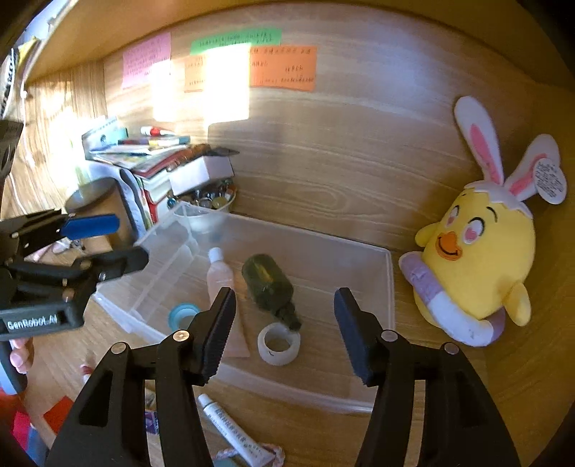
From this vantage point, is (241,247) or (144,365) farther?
(241,247)

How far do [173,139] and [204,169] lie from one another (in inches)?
3.80

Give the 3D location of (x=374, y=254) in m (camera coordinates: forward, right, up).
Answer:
(0.220, 0.096, -0.017)

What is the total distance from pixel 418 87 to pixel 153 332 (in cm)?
36.0

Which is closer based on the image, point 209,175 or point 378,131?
point 378,131

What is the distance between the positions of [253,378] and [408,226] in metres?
0.294

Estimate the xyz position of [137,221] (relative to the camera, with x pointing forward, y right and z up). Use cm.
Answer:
(30.3, -23.6, 2.7)

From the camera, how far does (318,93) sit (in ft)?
0.760

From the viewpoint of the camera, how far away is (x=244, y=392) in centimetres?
16.6

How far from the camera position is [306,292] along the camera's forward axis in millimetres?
261

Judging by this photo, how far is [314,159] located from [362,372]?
0.273 m

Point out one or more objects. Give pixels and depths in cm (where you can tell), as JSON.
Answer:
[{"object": "yellow chick plush", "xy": [478, 266]}, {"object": "white tape roll", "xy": [279, 343], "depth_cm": 19.5}, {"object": "white cap", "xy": [215, 255], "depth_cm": 26.8}, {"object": "clear plastic bin", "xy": [390, 287]}, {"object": "blue tape roll", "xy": [183, 313], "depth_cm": 20.6}, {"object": "white tube", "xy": [234, 435]}]

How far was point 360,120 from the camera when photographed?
23.7 cm

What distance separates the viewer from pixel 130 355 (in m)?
0.060

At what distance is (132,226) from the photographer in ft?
0.962

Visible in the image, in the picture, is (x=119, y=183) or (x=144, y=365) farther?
(x=119, y=183)

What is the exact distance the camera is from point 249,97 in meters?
0.260

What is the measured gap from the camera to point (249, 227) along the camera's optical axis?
0.247 m
